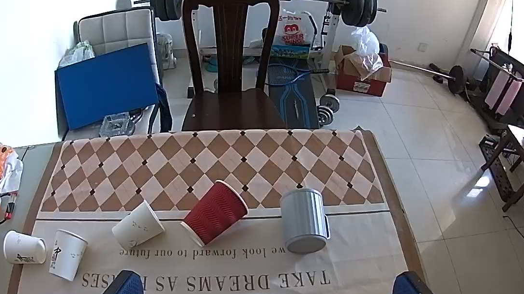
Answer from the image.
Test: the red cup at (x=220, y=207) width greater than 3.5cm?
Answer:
Yes
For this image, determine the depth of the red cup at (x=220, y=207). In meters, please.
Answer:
It's about 0.556m away.
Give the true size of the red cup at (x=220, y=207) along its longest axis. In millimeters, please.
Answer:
119mm, roughly.
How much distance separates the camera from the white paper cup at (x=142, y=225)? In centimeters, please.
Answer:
That's 53.5cm.
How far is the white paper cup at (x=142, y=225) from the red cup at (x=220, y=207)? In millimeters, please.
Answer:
I'd say 157mm.
